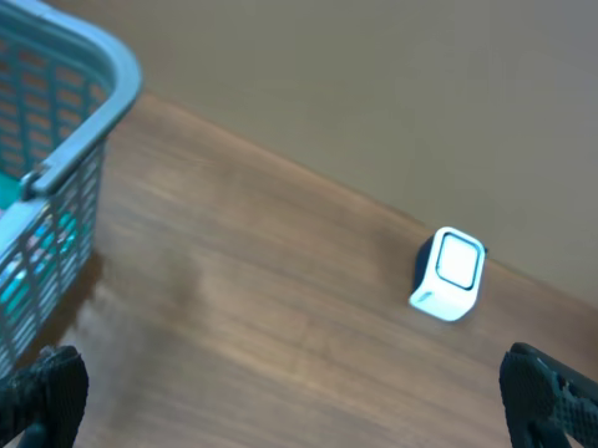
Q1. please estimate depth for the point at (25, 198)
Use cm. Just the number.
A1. 23.6

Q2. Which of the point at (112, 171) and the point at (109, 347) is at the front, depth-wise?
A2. point at (109, 347)

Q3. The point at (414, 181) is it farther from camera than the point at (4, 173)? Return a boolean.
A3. true

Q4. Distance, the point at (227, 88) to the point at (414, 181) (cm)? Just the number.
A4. 35.2

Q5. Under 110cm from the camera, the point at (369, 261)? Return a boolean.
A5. true

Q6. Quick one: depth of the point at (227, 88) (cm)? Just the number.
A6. 67.0

